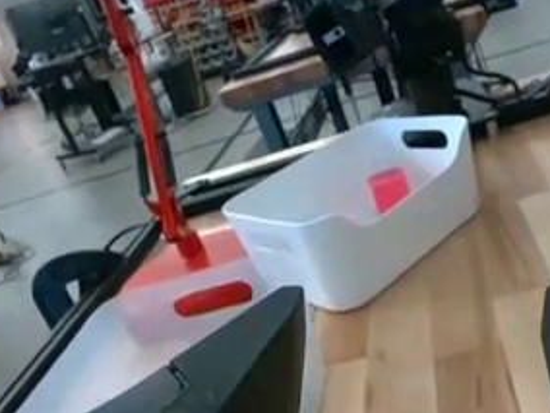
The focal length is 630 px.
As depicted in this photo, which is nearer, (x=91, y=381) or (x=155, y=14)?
(x=91, y=381)

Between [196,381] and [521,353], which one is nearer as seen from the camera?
[196,381]

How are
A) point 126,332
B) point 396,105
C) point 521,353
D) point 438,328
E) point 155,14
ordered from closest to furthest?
point 521,353 → point 438,328 → point 126,332 → point 396,105 → point 155,14

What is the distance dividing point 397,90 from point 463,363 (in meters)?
0.45

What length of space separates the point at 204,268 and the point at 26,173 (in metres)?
5.14

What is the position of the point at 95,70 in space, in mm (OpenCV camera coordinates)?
(-1327, -1028, 5043)

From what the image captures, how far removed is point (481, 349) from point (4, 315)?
11.206 feet

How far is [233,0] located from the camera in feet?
15.00

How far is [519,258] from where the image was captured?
0.45 m

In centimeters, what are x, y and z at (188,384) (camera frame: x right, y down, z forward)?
(-0.9, 2.0, 7.3)

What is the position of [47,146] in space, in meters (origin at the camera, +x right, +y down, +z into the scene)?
(-1.809, -0.487, 5.455)

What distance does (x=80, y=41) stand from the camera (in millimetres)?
4969

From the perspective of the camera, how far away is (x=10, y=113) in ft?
16.43

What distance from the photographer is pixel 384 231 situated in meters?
0.47

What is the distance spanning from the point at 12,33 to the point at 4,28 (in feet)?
0.20

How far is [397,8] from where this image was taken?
575mm

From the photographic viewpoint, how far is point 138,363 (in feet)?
1.71

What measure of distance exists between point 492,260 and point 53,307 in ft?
1.57

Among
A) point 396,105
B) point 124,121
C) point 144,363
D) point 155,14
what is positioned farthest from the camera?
point 124,121

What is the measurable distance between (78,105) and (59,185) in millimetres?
628

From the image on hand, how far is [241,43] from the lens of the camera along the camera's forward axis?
463.8 cm

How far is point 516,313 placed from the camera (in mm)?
392

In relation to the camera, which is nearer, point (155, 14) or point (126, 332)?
point (126, 332)
